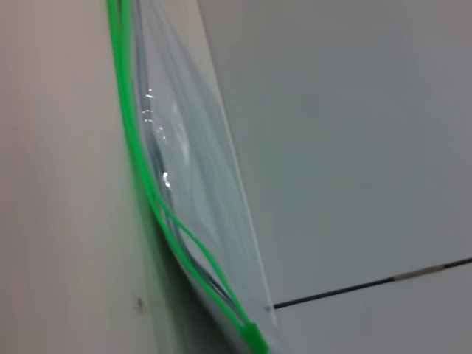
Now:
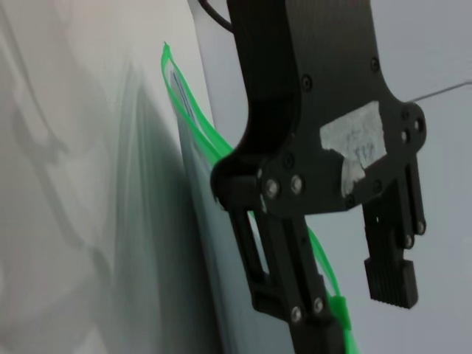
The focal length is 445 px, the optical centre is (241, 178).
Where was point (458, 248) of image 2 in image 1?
[422, 56]
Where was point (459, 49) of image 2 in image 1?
out of view
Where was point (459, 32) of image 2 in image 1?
out of view
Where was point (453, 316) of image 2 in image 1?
[413, 115]
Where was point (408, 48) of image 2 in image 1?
out of view
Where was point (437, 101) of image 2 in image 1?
out of view
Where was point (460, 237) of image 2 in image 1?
[425, 46]
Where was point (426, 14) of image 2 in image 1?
out of view
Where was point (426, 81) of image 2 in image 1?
out of view
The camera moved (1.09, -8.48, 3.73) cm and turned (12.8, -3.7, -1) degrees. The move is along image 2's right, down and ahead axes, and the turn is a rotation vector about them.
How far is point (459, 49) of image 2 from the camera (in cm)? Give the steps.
In image 1: out of view, so can't triangulate
Depth by eye ≈ 54.0 cm
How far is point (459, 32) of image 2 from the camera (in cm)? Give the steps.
In image 1: out of view, so can't triangulate
Depth by eye ≈ 53.5 cm
